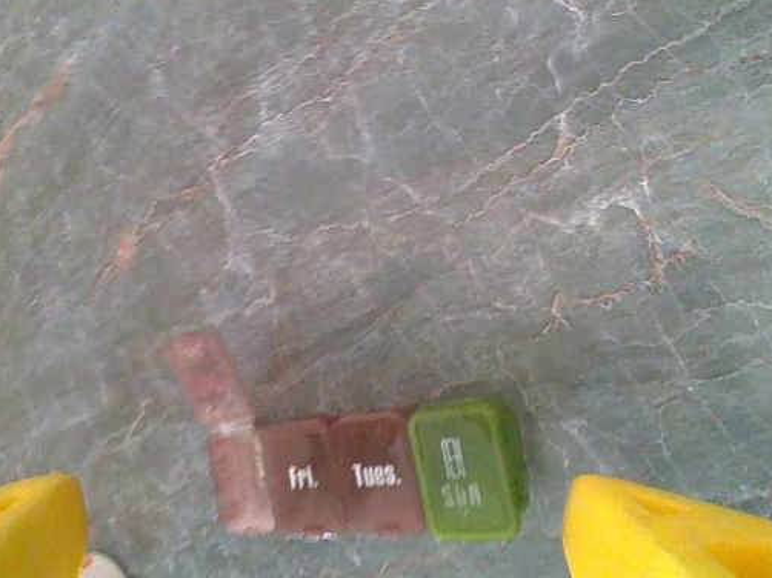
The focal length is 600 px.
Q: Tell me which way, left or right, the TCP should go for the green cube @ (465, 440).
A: right
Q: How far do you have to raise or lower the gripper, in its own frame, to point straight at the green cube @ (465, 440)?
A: down: 51 mm
